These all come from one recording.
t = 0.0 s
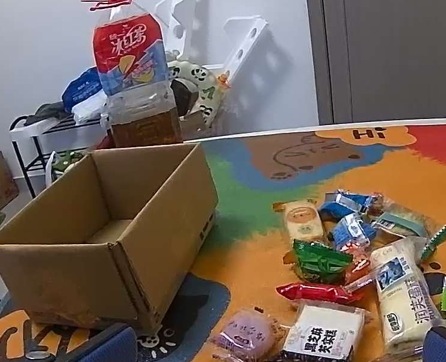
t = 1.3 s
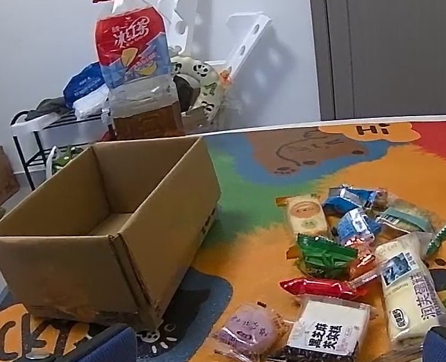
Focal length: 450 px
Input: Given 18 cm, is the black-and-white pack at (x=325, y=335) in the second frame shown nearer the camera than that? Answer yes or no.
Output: No
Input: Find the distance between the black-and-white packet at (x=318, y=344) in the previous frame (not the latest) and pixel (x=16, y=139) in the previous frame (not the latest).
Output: Close to 226.6 cm.
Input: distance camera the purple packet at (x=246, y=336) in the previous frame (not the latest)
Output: The purple packet at (x=246, y=336) in the previous frame (not the latest) sits about 32.4 cm away.
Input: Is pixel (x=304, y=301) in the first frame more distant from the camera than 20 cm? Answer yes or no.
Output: Yes
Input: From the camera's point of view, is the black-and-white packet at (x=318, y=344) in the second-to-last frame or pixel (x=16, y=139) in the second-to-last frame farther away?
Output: Pixel (x=16, y=139) in the second-to-last frame is the more distant one.
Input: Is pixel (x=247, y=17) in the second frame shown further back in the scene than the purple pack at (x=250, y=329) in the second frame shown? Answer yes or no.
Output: Yes
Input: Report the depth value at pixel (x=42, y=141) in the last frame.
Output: Approximately 248.1 cm.
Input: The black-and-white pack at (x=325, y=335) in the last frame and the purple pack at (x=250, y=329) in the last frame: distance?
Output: Estimated: 5.8 cm.
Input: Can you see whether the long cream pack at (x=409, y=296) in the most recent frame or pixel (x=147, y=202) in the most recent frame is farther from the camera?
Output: I'd go with pixel (x=147, y=202) in the most recent frame.
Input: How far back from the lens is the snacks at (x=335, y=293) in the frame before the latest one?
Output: It's about 35.0 cm away.
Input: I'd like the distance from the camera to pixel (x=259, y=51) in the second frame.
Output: Somewhere near 206.3 cm.
